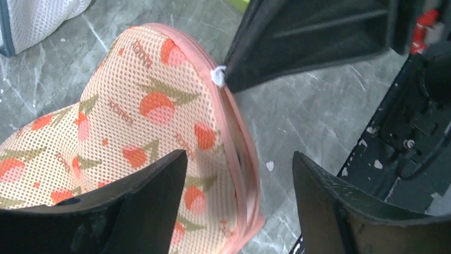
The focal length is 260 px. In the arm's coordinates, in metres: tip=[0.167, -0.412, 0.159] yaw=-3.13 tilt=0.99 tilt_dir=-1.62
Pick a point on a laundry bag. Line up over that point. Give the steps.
Laundry bag: pixel (153, 108)
Where the gripper would land: (239, 156)
Gap right in the picture ≈ -0.053 m
Gap up in the picture ≈ 0.029 m
Picture right, in the arm's axes = (cos(yaw), sin(yaw)) = (cos(-3.13), sin(-3.13)) = (-1.000, -0.012)
Picture up, in the arm's axes = (-sin(yaw), cos(yaw)) = (0.012, -1.000)
Move = gap right * picture right + gap up * picture up = -0.053 * (-1.000, -0.012) + 0.029 * (0.012, -1.000) = (0.053, -0.028) m
Goal = tip + move = (0.167, -0.412) + (0.053, -0.028) = (0.220, -0.440) m
Length of the move = sqrt(0.053^2 + (-0.028)^2) = 0.060 m
Lined up before moving (within 0.02 m)? 0.060 >= 0.02, so no
